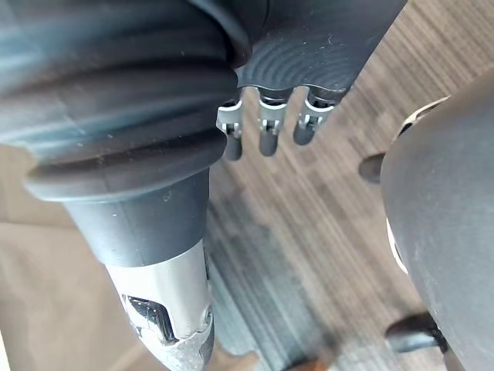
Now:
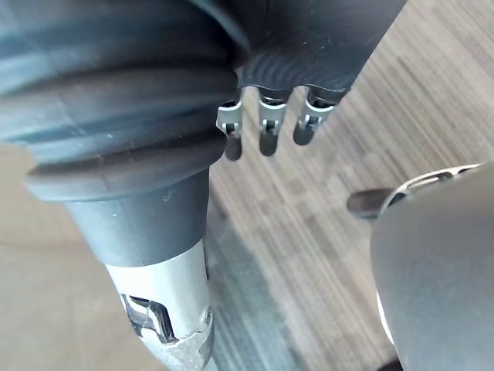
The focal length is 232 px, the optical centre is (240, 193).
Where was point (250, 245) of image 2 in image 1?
[266, 215]
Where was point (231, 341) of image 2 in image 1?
[255, 299]
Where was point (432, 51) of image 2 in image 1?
out of view
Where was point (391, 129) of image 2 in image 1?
[406, 85]
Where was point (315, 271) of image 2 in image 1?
[328, 237]
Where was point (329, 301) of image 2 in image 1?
[343, 264]
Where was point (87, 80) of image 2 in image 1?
on the gripper
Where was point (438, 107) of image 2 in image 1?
[458, 54]
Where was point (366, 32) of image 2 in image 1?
on the gripper
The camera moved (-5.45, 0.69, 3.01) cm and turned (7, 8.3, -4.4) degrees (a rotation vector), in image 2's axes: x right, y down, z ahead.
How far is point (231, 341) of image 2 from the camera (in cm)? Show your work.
In image 1: (255, 299)
Lens distortion: small
With the camera's turn undone = (255, 299) rotated by (-7, -8.3, 4.4) degrees = (211, 336)
Disparity in x = 211 − 231 = -20 px
Pixels from centre = 211 − 240 = -29 px
Depth = (focal length × move right − pixels from centre × move ahead) ÷ disparity = (232 × (-5.45) − (-29) × 3.01) ÷ (-20) = (-1264.4 − (-87.29)) ÷ (-20) = -1177.11 ÷ (-20) = 58.9 cm
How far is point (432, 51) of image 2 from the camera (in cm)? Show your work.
In image 1: out of view, so can't triangulate
Depth ≈ 51.4 cm
